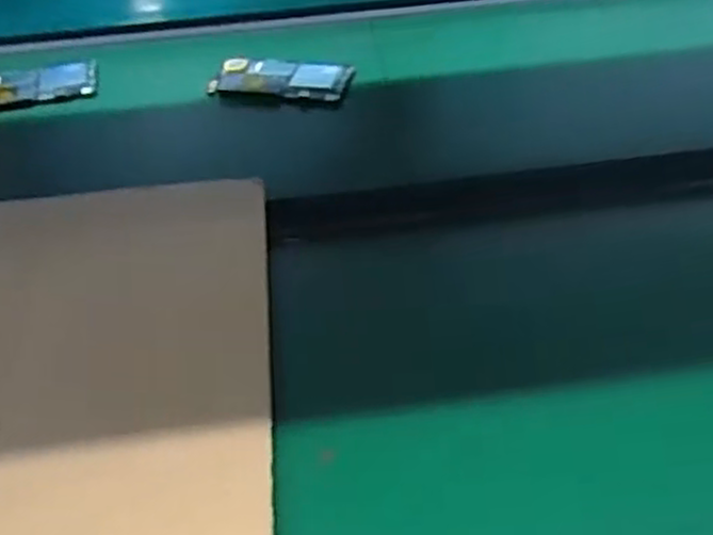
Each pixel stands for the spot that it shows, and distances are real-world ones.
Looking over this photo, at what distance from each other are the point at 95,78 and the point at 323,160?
41.7cm

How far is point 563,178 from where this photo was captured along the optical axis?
0.621 meters

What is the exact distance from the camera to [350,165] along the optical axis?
3.653 ft

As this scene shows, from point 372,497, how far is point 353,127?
72.9 cm

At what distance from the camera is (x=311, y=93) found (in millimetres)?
706

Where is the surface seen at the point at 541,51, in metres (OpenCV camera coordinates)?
(0.188, -0.218, 0.818)

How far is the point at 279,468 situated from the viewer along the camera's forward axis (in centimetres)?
41.9

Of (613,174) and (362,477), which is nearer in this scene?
(362,477)

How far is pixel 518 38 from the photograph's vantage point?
2.719 feet

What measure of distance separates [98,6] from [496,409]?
0.796 meters

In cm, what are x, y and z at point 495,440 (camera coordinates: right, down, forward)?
(8.1, 10.1, 47.1)

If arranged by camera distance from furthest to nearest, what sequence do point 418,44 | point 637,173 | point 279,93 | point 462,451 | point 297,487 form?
point 418,44, point 279,93, point 637,173, point 462,451, point 297,487

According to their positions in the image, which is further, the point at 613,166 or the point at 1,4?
the point at 1,4

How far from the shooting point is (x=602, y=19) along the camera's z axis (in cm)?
82.7

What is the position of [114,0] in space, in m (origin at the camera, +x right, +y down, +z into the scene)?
(-0.308, -0.340, 1.043)

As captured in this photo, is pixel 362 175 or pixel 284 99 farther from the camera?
pixel 362 175

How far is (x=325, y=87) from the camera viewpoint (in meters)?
0.707

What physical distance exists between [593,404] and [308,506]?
0.624 ft

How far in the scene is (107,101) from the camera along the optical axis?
2.452ft

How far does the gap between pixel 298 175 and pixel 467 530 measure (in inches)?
30.98

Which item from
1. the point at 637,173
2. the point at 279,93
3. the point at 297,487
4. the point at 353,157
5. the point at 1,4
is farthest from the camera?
the point at 353,157

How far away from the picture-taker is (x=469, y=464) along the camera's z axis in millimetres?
458

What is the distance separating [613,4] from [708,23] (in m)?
0.095
